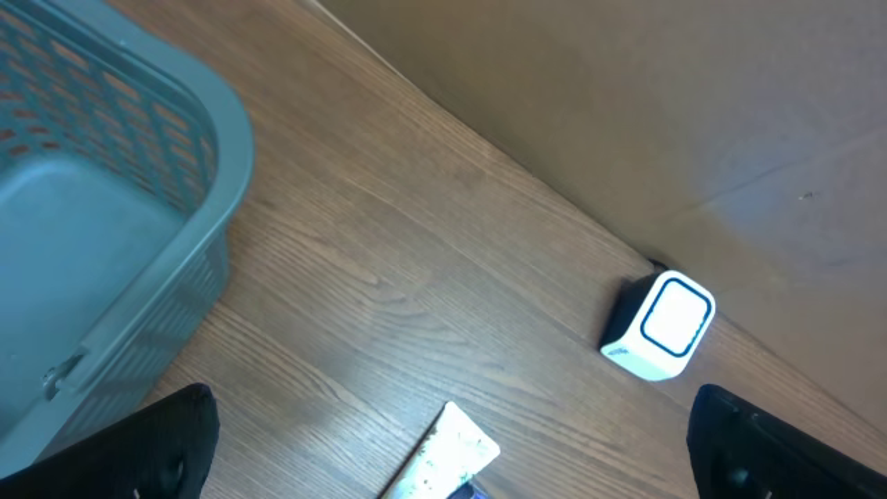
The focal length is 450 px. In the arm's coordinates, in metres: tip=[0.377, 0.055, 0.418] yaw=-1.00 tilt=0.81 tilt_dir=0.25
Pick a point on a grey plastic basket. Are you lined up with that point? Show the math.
Grey plastic basket: pixel (128, 133)
Spot straight below the gripper: (318, 394)
Offset right in the picture ~ -0.173 m
Offset up in the picture ~ 0.197 m
Picture right, in the arm's axes = (cos(yaw), sin(yaw)) = (cos(-1.00), sin(-1.00)) = (0.540, -0.841)
Picture up, in the arm's axes = (-sin(yaw), cos(yaw)) = (0.841, 0.540)
Move = offset right * picture right + offset up * picture up = -0.173 * (0.540, -0.841) + 0.197 * (0.841, 0.540) = (0.072, 0.252) m
Target = tip + move = (0.377, 0.055) + (0.072, 0.252) = (0.449, 0.307) m
Distance to move = sqrt(0.072**2 + 0.252**2) = 0.262 m
Lined up (within 0.02 m)? 0.262 >= 0.02, so no
